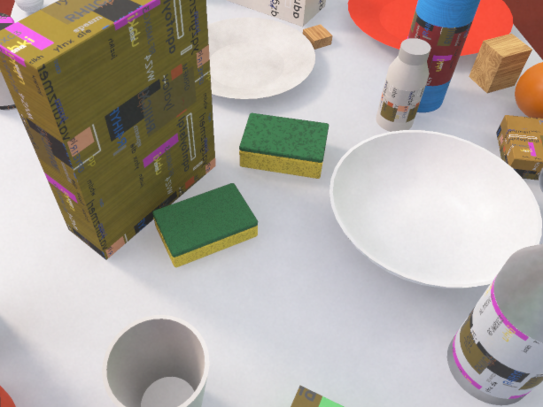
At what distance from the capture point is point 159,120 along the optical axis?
0.46 metres

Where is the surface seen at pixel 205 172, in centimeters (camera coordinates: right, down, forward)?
(-7.3, -3.4, 56.9)

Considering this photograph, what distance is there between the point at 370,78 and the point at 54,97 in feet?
1.48

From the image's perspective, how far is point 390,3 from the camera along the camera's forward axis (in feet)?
2.64

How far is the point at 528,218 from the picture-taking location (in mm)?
499

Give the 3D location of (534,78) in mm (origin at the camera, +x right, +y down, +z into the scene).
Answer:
(290, -139, 613)

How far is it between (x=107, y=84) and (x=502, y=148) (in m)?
0.44

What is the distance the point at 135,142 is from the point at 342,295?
0.756ft

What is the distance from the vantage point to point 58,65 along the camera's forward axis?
337mm

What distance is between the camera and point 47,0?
0.80 meters

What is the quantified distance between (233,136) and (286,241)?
15.9 centimetres

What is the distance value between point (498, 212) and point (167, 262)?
32.1 centimetres

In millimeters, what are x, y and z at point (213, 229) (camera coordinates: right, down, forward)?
(-55, 25, 497)

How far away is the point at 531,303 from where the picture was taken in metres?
0.34

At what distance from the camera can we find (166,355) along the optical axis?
1.325 feet

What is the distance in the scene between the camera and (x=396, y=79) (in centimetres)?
57.7

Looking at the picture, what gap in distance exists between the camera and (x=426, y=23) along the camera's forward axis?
57.0cm
